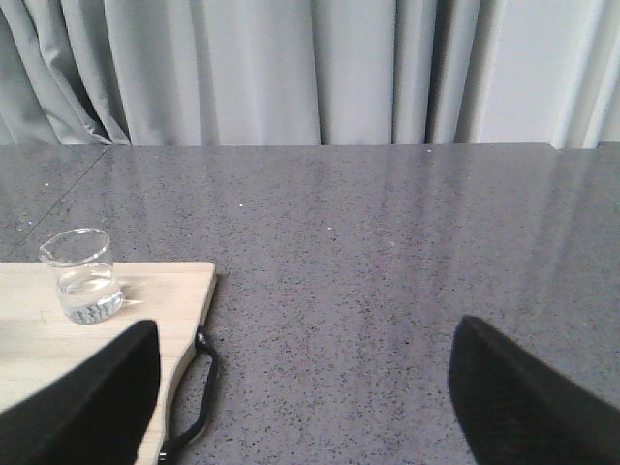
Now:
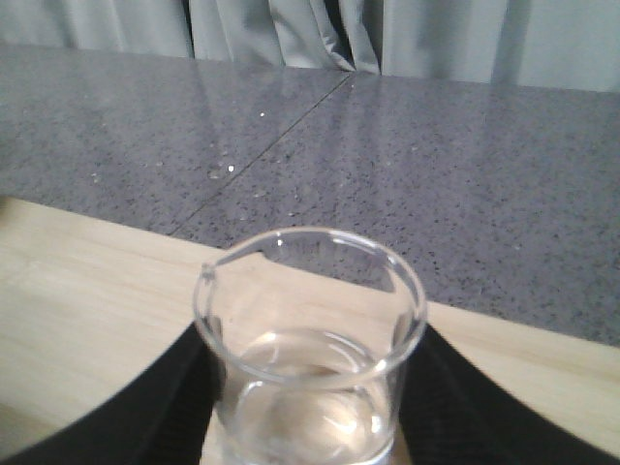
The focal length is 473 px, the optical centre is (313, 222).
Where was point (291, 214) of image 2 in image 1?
[72, 241]
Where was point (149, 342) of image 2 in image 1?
[5, 303]
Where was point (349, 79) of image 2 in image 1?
[108, 151]
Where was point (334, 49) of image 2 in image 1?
[95, 132]
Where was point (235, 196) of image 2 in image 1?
[36, 237]
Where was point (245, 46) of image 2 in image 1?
[26, 134]
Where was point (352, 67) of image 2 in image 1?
[110, 142]
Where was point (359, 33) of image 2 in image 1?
[110, 121]
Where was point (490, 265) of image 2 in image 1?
[175, 245]
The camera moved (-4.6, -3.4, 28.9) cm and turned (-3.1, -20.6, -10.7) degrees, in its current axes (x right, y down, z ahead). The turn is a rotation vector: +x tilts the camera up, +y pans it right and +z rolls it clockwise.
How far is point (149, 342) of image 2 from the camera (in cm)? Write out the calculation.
In image 1: (5, 303)
Lens distortion: small
Without the rotation = (5, 303) rotated by (3.1, 20.6, 10.7) degrees = (203, 232)
Disparity in y = 232 - 342 = -110 px
Pixels from centre = 232 - 222 = 10 px
Depth = (focal length · move down - pixels from centre · move ahead) / disparity = (473 · (-3.4) - 10 · 28.9) / (-110) = (-1608.2 - 289) / (-110) = -1897.2 / (-110) = 17.2 cm
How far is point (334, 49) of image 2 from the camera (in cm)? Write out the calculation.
In image 1: (95, 132)
Lens distortion: small
Without the rotation = (95, 132) rotated by (3.1, 20.6, 10.7) degrees = (297, 93)
Disparity in y = 93 - 49 = 44 px
Pixels from centre = 93 - 222 = -129 px
Depth = (focal length · move down - pixels from centre · move ahead) / disparity = (473 · (-3.4) - (-129) · 28.9) / 44 = (-1608.2 - (-3728.1)) / 44 = 2119.9 / 44 = 48.2 cm
